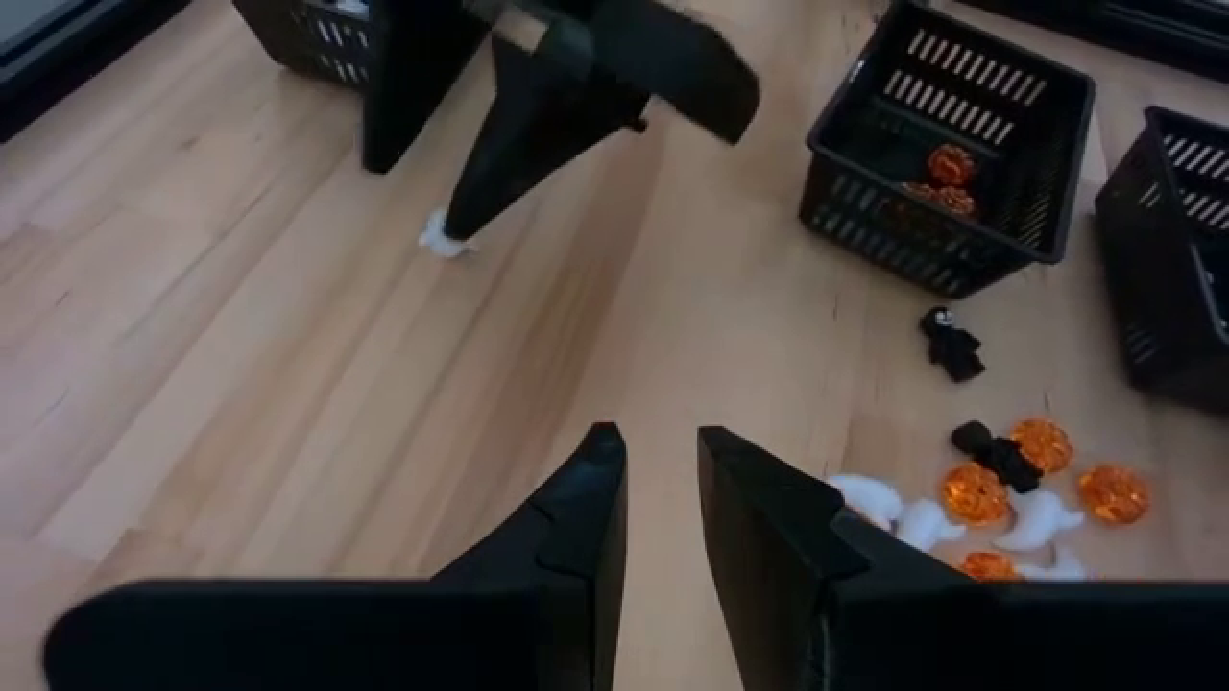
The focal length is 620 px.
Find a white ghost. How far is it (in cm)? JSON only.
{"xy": [1043, 517], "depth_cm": 23.7}
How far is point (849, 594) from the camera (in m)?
0.06
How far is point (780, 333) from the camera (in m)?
0.28
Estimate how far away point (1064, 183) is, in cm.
27.2
